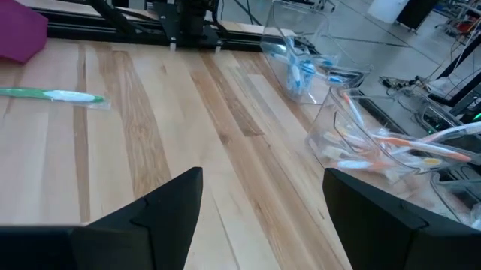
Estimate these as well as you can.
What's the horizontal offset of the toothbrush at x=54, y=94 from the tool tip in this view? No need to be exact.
28 centimetres to the left to line up with the toothbrush at x=54, y=94.
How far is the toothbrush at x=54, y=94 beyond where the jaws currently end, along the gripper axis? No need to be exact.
25 centimetres in the pointing direction.
